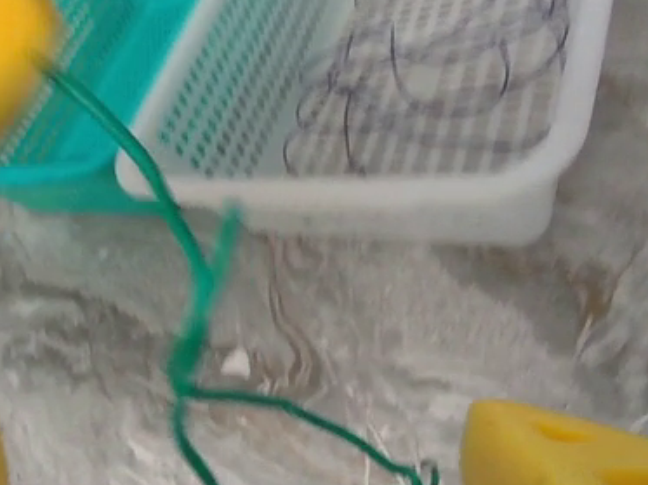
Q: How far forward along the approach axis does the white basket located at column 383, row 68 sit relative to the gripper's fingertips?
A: ~16.1 inches
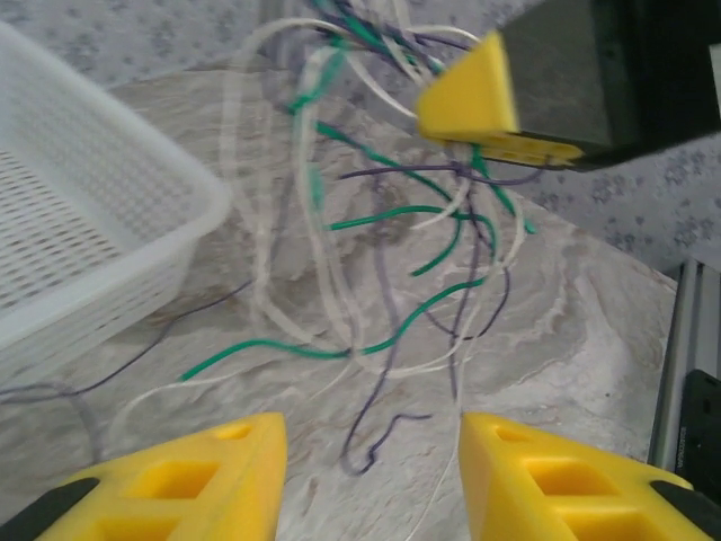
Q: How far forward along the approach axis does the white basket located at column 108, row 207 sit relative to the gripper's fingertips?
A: ~11.7 inches
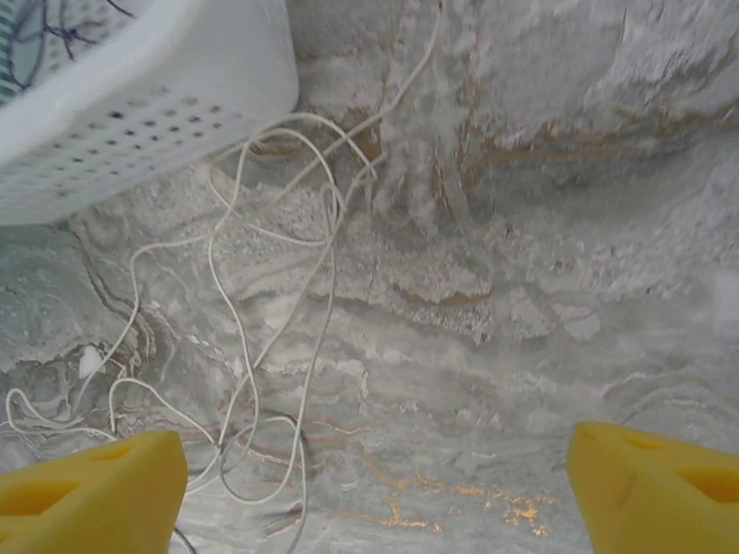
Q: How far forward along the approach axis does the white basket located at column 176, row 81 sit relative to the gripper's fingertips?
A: ~3.6 inches
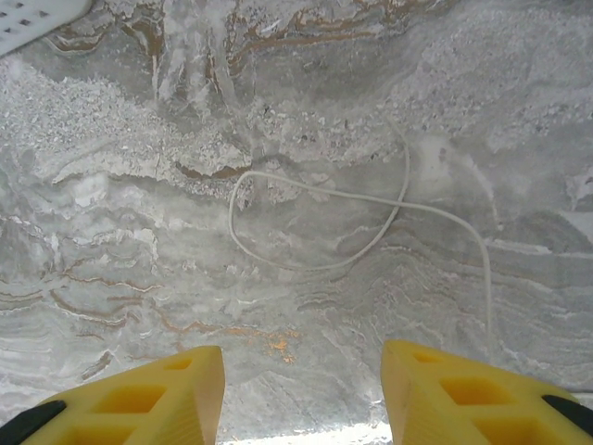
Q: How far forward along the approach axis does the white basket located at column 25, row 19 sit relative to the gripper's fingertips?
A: ~5.2 inches
